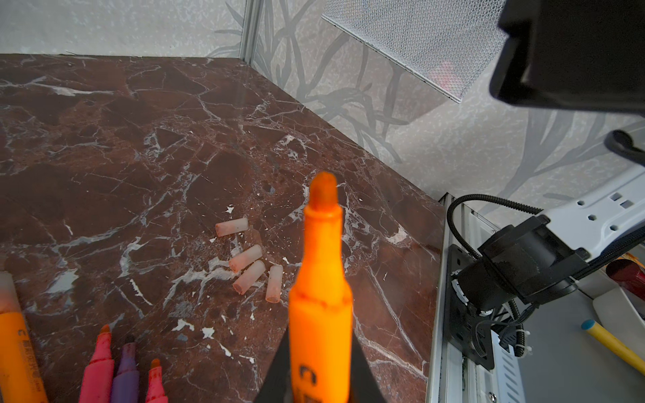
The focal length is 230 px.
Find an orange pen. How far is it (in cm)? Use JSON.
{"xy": [321, 300], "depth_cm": 4.7}
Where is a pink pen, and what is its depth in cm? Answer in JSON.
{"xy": [97, 376], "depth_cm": 15.5}
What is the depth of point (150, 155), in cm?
31.3
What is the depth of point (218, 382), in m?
0.188
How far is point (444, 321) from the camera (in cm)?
32.1
